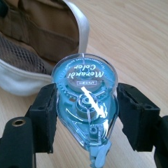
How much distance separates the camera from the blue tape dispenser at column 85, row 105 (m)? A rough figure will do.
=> Maybe 0.09 m.
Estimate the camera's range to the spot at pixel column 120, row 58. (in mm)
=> Looks like 282 mm.
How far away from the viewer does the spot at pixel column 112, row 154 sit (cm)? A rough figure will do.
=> It's about 18 cm away.
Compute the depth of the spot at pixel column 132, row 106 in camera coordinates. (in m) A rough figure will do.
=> Depth: 0.08 m.
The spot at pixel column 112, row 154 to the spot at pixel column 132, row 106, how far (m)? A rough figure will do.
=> Close to 0.12 m.
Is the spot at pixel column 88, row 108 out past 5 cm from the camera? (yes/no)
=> Yes
